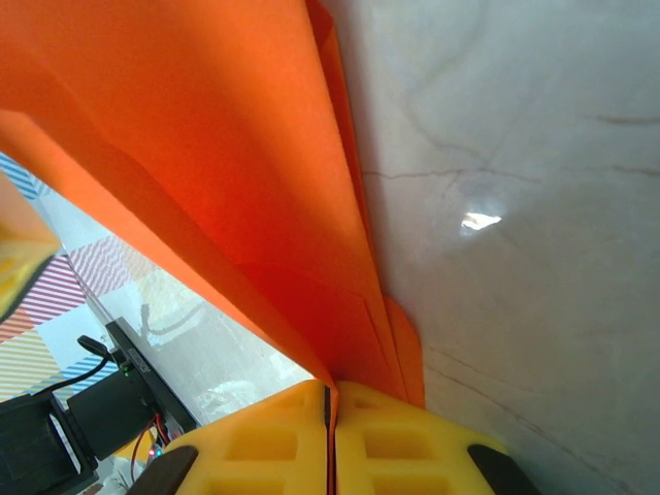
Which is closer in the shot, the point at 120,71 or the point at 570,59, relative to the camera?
the point at 570,59

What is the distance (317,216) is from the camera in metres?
0.066

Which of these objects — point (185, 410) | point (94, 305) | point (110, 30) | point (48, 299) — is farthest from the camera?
point (48, 299)

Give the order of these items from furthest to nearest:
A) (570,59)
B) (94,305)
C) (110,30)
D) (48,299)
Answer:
(48,299) > (94,305) > (110,30) > (570,59)

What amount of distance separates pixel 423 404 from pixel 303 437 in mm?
23

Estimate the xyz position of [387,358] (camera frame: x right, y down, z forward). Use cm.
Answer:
(1.1, 2.0, 7.2)

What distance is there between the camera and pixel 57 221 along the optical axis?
449 mm

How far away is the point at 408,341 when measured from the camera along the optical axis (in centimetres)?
6.8

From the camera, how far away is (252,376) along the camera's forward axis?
14.5 cm

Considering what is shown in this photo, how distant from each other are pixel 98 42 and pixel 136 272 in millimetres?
180

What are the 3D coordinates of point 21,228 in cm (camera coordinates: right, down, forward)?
(-4.7, -0.3, 6.2)

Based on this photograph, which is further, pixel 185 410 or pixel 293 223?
pixel 185 410

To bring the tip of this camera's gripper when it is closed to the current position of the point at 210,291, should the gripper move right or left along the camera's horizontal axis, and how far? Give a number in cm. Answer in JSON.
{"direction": "left", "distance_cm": 2.0}

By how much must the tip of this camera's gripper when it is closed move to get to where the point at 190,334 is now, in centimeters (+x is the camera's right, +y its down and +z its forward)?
(-6.5, 0.5, 9.8)

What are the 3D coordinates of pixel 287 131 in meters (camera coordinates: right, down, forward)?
(-0.006, -0.018, 0.061)

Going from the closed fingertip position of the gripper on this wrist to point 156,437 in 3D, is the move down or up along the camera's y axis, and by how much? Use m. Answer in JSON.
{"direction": "down", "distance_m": 0.143}

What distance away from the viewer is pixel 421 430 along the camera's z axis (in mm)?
67

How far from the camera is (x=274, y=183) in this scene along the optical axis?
6.8cm

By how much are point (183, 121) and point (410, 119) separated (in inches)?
1.53

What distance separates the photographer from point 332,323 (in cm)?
7.7

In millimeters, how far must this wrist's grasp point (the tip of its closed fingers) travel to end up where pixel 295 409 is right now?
20

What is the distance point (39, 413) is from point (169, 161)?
35.4cm

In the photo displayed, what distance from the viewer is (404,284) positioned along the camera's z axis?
6.4 centimetres

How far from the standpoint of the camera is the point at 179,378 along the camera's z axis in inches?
10.47

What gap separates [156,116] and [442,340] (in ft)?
0.194

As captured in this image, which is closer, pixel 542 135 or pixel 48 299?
pixel 542 135

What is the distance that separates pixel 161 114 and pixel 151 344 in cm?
27.3
